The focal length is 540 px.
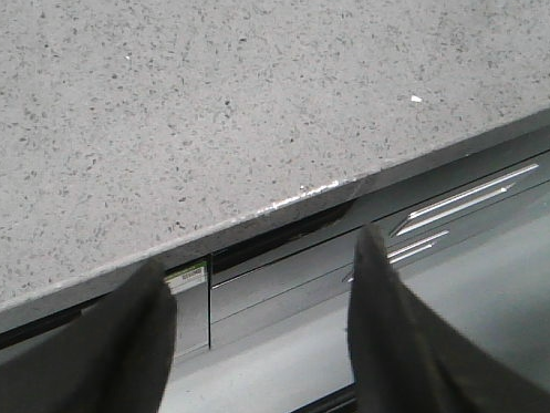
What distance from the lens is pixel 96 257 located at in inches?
9.90

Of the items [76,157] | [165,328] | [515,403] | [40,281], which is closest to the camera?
[515,403]

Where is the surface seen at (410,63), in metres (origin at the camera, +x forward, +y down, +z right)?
(0.308, -0.082, 0.077)

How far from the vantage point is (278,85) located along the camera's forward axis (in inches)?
11.57

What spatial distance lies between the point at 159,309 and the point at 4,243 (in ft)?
0.557

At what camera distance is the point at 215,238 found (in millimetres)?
269

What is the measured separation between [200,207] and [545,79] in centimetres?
21.2

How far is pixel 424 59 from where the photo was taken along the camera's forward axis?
1.017 ft

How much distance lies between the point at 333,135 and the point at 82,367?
224mm

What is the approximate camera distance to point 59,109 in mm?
275

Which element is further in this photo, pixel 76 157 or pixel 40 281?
pixel 76 157

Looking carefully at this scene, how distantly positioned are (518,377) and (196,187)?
0.681 ft

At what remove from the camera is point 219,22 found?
0.998ft

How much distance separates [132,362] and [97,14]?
0.253m

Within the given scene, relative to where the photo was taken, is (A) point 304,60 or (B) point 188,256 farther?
(A) point 304,60

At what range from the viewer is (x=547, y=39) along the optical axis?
0.324 metres

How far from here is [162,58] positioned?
292 millimetres

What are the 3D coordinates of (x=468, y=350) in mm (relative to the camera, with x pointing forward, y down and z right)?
(83, 21, 29)

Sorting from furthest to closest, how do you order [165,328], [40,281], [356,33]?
[356,33]
[40,281]
[165,328]

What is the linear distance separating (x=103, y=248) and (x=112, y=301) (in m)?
0.162

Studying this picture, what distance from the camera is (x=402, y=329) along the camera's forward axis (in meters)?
0.092

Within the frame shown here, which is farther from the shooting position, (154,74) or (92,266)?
(154,74)

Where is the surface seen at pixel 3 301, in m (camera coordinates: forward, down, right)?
(0.241, 0.041, -0.118)
